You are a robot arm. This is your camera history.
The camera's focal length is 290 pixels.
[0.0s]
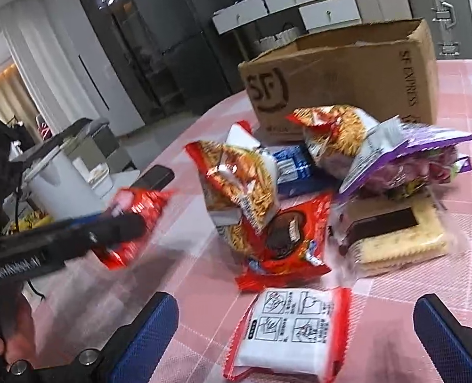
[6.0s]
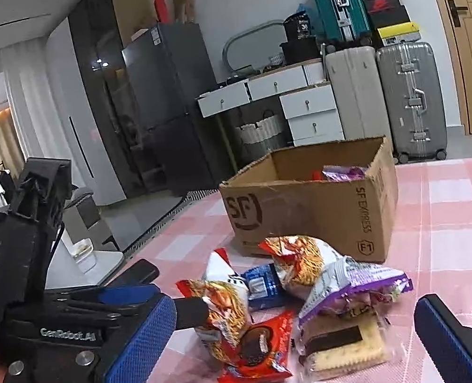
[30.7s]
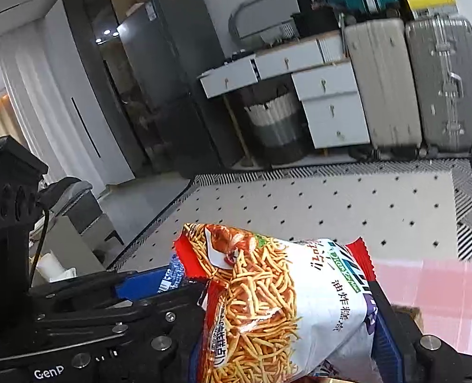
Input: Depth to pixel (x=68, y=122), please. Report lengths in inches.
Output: 112.2
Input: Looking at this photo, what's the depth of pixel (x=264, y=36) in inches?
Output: 68.5
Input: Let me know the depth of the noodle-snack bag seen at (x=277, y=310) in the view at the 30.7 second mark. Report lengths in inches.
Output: 3.3
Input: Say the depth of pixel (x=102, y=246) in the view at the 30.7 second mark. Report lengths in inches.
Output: 64.7
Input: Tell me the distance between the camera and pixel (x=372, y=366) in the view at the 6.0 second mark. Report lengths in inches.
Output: 6.6
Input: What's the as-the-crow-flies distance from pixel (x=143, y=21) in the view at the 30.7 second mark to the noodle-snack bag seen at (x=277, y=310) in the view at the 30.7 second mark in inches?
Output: 81.9
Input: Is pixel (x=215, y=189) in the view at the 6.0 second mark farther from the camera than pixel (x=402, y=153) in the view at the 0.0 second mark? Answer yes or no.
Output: yes
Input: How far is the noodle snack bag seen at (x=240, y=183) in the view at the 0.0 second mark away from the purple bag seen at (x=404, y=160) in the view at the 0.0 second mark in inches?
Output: 3.7
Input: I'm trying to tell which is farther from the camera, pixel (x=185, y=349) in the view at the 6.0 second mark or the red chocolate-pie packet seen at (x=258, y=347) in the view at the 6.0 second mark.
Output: pixel (x=185, y=349) in the view at the 6.0 second mark
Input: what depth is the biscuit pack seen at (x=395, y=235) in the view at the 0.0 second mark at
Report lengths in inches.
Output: 5.9
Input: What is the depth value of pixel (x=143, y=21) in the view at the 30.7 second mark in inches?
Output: 65.0
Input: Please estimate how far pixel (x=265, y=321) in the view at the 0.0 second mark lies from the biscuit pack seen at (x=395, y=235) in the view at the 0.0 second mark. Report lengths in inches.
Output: 3.6
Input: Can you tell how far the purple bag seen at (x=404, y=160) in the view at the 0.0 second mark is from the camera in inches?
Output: 5.4
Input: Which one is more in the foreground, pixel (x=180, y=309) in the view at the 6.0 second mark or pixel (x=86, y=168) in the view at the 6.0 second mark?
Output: pixel (x=180, y=309) in the view at the 6.0 second mark
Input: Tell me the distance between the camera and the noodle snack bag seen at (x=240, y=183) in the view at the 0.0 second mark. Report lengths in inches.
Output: 6.6
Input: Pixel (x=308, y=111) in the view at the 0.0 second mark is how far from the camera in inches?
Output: 8.8
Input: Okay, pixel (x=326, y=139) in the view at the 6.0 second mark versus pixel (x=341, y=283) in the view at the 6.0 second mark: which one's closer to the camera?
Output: pixel (x=341, y=283) in the view at the 6.0 second mark
